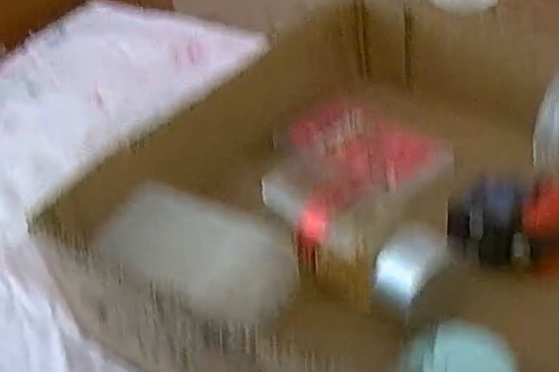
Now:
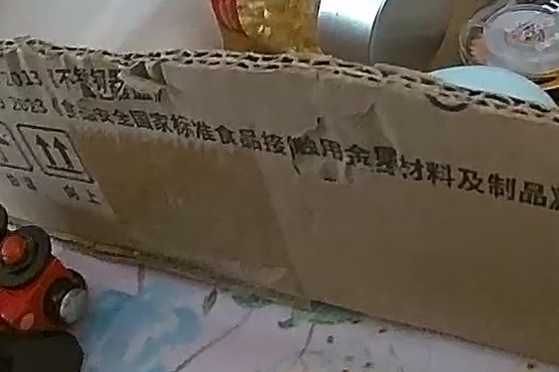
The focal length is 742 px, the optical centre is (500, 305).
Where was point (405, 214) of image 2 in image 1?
out of view
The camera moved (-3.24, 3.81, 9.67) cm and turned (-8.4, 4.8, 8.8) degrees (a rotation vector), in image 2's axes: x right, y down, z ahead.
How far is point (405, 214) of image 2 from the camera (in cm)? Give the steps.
Same point in image 1: out of view, so can't triangulate
Estimated depth ≈ 14.0 cm
